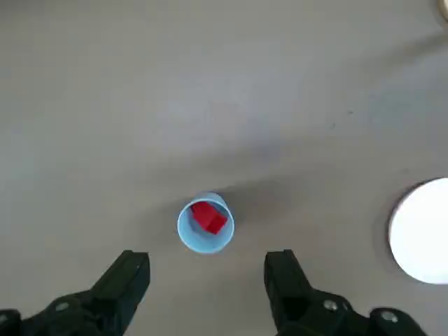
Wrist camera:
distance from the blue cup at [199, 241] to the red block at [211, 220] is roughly 0.035 metres
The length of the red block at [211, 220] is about 0.054 metres.
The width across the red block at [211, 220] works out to 0.032 metres.
